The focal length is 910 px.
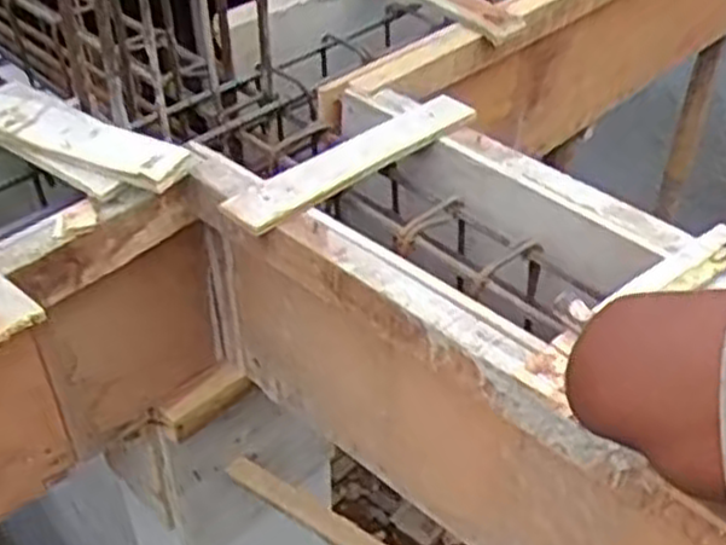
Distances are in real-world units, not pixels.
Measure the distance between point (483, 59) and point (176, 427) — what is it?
0.648 m

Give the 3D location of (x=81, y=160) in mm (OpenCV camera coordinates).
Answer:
(-281, -112, 924)

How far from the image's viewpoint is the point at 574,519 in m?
0.879

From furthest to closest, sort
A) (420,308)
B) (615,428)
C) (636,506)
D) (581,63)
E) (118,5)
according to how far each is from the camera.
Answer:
(581,63) → (118,5) → (420,308) → (636,506) → (615,428)

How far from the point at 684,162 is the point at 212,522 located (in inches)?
62.27

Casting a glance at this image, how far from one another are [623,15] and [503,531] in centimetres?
98.8

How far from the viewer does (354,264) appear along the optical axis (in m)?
0.876

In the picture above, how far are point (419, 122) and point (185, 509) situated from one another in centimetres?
64.0

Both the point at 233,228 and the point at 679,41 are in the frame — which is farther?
the point at 679,41

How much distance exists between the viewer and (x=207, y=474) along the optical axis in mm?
1290

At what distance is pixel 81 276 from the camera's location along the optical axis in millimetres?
917

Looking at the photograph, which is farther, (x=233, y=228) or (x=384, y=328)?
(x=233, y=228)

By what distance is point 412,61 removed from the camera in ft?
3.895

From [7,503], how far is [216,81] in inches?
22.08

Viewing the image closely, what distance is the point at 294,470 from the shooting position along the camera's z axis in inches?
57.35

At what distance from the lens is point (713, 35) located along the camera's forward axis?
1.905m

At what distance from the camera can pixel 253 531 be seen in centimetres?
147.6

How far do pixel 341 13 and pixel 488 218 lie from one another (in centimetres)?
50.7

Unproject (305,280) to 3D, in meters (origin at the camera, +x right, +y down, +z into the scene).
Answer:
(-0.058, 0.008, 0.912)

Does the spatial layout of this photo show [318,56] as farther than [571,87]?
No

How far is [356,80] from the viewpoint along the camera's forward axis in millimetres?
1138

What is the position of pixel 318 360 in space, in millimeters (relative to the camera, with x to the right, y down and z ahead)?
(-51, 101, 1045)

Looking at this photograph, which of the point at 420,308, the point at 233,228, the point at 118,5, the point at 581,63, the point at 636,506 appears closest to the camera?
the point at 636,506
